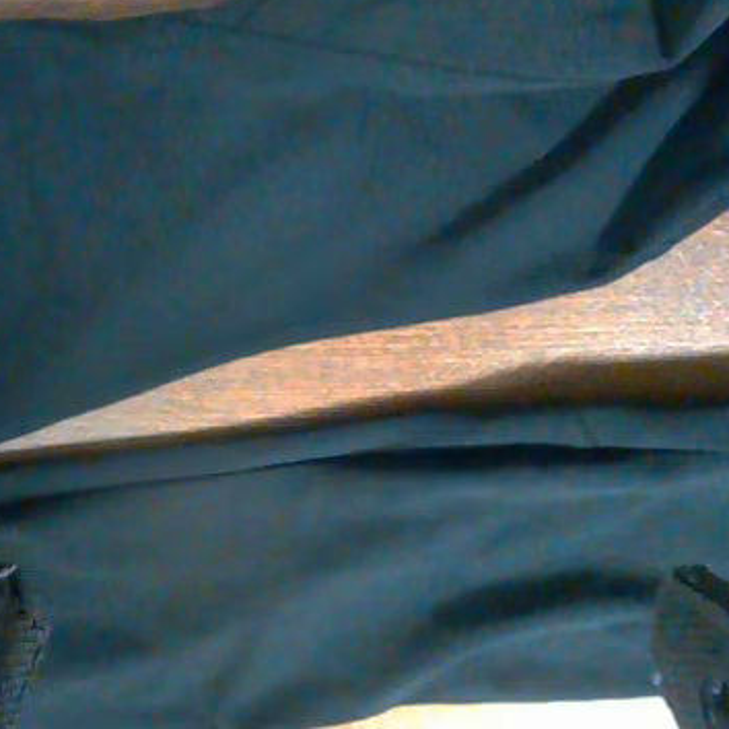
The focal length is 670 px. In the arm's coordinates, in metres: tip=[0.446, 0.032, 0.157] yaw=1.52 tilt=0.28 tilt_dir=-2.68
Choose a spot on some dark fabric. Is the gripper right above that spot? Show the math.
Dark fabric: at (305, 575)
Where the gripper would land: (406, 371)
Gap right in the image ≈ -0.039 m
Gap up in the image ≈ -0.086 m
Image right, in the arm's axes = (cos(yaw), sin(yaw)) = (cos(1.52), sin(1.52)) = (0.051, 0.999)
Image up, in the arm's axes = (-sin(yaw), cos(yaw)) = (-0.999, 0.051)
Move = gap right × image right + gap up × image up = -0.039 × (0.051, 0.999) + (-0.086) × (-0.999, 0.051) = (0.084, -0.043) m
New position = tip + move = (0.446, 0.032) + (0.084, -0.043) = (0.530, -0.011) m
Distance to move = √(0.084² + (-0.043)²) = 0.094 m
Lined up (within 0.02 m)? 0.094 ≥ 0.02, so no
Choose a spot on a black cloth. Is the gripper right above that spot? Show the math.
Black cloth: at (31, 215)
Where the gripper would land: (406, 371)
Gap right in the image ≈ -0.147 m
Gap up in the image ≈ 0.058 m
Image right, in the arm's axes = (cos(yaw), sin(yaw)) = (cos(1.52), sin(1.52)) = (0.051, 0.999)
Image up, in the arm's axes = (-sin(yaw), cos(yaw)) = (-0.999, 0.051)
Move = gap right × image right + gap up × image up = -0.147 × (0.051, 0.999) + 0.058 × (-0.999, 0.051) = (-0.065, -0.144) m
New position = tip + move = (0.446, 0.032) + (-0.065, -0.144) = (0.381, -0.112) m
Distance to move = √((-0.065)² + (-0.144)²) = 0.158 m
Lined up (within 0.02 m)? 0.158 ≥ 0.02, so no
